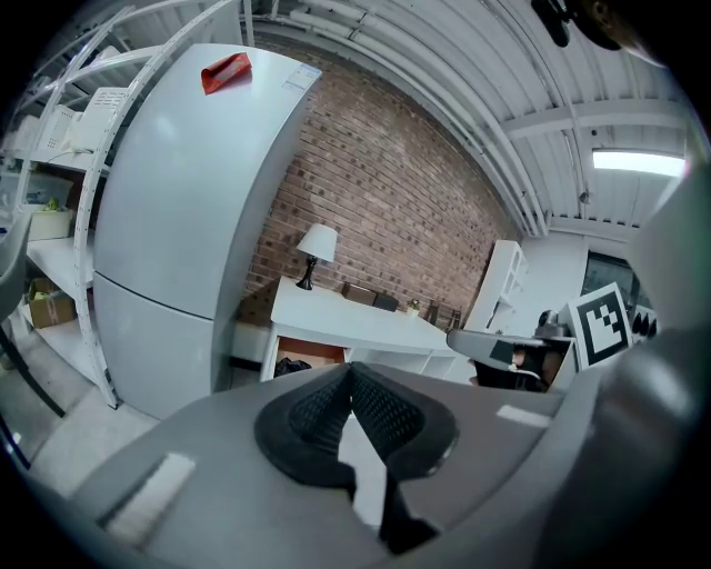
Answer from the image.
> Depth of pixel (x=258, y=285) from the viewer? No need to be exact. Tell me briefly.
Pixel (x=258, y=285) sits 38 inches from the camera.
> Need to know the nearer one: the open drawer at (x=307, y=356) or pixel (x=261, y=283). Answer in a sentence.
Of the open drawer at (x=307, y=356) and pixel (x=261, y=283), the lower depth value goes to the open drawer at (x=307, y=356).
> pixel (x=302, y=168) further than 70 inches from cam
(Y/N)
N
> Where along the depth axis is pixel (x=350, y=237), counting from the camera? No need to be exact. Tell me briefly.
Pixel (x=350, y=237) has a depth from the camera of 44 inches.
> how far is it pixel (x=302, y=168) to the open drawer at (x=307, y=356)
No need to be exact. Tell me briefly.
Pixel (x=302, y=168) and the open drawer at (x=307, y=356) are 41 inches apart.
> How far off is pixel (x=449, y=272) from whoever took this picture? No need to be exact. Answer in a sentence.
In this image, the depth of pixel (x=449, y=272) is roughly 62 inches.
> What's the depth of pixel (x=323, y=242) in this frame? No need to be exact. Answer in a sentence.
As far as I can tell, pixel (x=323, y=242) is 33 inches from the camera.
